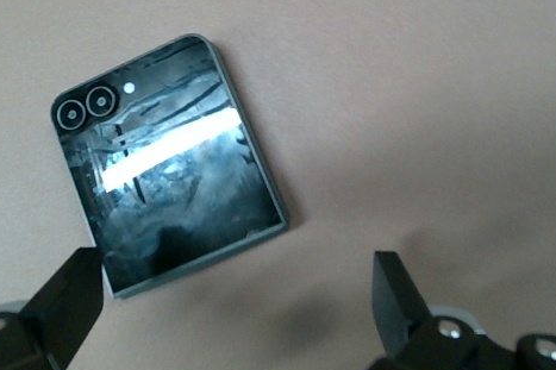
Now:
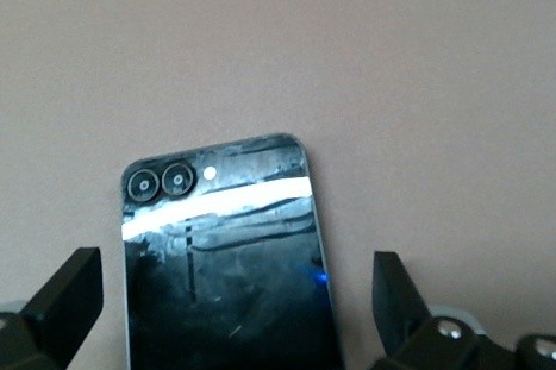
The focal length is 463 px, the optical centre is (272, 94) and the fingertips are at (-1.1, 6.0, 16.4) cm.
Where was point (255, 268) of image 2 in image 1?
[189, 160]
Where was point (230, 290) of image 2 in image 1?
[173, 185]
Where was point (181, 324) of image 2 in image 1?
[137, 224]
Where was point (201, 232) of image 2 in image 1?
[135, 142]
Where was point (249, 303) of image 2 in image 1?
[191, 192]
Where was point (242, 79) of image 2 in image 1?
out of view
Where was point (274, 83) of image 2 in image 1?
out of view
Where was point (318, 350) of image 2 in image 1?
[259, 214]
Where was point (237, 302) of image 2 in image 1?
[181, 193]
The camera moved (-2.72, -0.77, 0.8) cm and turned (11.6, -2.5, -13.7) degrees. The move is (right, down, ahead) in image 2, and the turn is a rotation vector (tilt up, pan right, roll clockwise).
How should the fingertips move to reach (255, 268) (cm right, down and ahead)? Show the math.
In image 1: (189, 160)
Lens distortion: small
Without the rotation = (189, 160) rotated by (-11.6, 2.5, 13.7) degrees = (181, 238)
Shift in x = 181 - 255 = -74 px
Pixels from centre = 181 - 272 = -91 px
Depth = (focal length * move right - pixels from centre * move ahead) / shift = (463 * (-2.72) - (-91) * 0.8) / (-74) = (-1259.36 - (-72.8)) / (-74) = -1186.56 / (-74) = 16.0 cm
Right of the camera = (x - centre x) * depth / focal length = (255 - 272) * 16.0 / 463 = -0.6 cm
Down from the camera = (y - centre y) * depth / focal length = (268 - 94) * 16.0 / 463 = 6.0 cm
From the fingertips = (right, down, depth) - fingertips = (-0.6, 6.0, 16.0) - (-1.1, 6.0, 16.4) = (0.5, 0.0, -0.4) cm
Would the fingertips close on that exact spot? yes
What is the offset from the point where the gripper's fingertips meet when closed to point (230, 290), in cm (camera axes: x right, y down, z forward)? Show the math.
In image 1: (173, 185)
Lens distortion: small
Without the rotation = (173, 185) rotated by (-11.6, 2.5, 13.7) degrees = (158, 260)
Shift in x = 158 - 230 = -72 px
Pixels from centre = 158 - 272 = -114 px
Depth = (focal length * move right - pixels from centre * move ahead) / shift = (463 * (-2.72) - (-114) * 0.8) / (-72) = (-1259.36 - (-91.2)) / (-72) = -1168.16 / (-72) = 16.2 cm
Right of the camera = (x - centre x) * depth / focal length = (230 - 272) * 16.2 / 463 = -1.5 cm
Down from the camera = (y - centre y) * depth / focal length = (290 - 94) * 16.2 / 463 = 6.9 cm
From the fingertips = (right, down, depth) - fingertips = (-1.5, 6.9, 16.2) - (-1.1, 6.0, 16.4) = (-0.4, 0.9, -0.2) cm
Would the fingertips close on that exact spot? yes
